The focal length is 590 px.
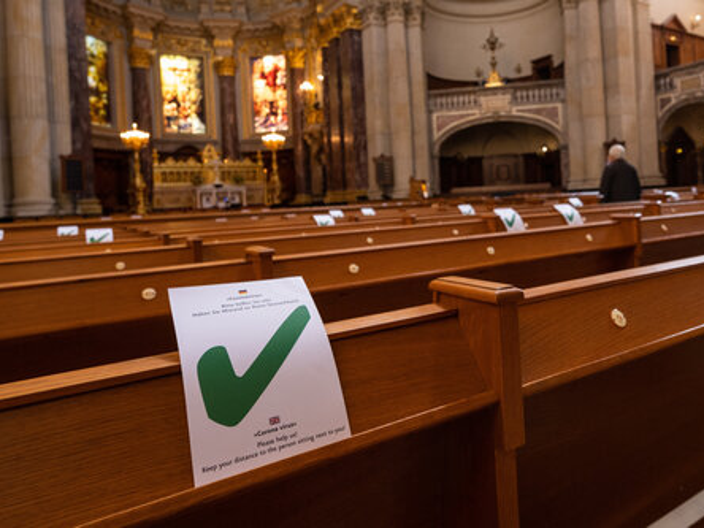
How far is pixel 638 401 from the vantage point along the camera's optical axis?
147cm

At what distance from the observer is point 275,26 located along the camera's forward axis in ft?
71.2

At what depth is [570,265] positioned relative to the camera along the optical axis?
3.45 meters

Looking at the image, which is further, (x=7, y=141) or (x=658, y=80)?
(x=658, y=80)

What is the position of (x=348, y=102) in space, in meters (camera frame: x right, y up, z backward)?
(-0.09, 4.88, -17.84)

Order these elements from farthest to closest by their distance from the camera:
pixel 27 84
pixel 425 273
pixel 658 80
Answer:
pixel 658 80
pixel 27 84
pixel 425 273

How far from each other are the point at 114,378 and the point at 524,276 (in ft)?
8.94

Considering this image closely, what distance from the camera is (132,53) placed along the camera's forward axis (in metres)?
20.4

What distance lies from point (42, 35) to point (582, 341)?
12.3 meters

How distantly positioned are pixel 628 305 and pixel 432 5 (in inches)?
794

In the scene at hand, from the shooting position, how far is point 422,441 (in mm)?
1170

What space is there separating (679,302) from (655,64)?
20.5 meters

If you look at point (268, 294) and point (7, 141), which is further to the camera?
point (7, 141)

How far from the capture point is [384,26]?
56.5 feet

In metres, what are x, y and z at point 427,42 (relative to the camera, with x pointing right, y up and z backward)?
(2.59, 7.57, -19.93)

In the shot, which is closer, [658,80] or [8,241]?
[8,241]

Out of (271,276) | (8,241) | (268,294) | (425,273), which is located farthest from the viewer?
(8,241)

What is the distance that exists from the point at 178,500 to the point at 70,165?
38.8ft

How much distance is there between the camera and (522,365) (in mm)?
1154

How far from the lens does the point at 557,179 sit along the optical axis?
19257 mm

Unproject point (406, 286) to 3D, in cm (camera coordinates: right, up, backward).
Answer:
(27, -11, -285)

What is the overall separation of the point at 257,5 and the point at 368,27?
6588mm

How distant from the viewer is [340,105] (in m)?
18.4
